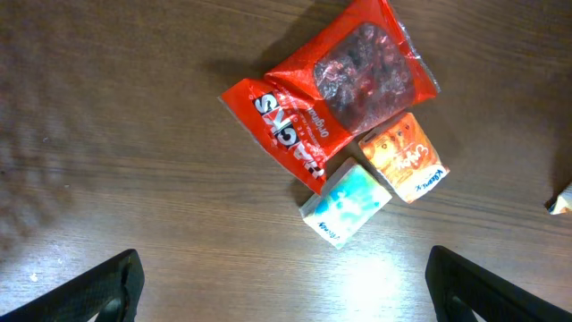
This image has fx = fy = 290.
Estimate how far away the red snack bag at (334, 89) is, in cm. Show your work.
True size ≈ 15.0 cm
Edge pixels: (265, 148), (404, 31)
Apparent size = √((404 − 265)² + (148 − 31)²) = 182 px
Distance = focal length × true size ÷ apparent size = 290 × 15.0 ÷ 182 = 23.9 cm
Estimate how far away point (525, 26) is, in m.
0.27
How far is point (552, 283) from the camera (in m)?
0.37
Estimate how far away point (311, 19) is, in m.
0.25
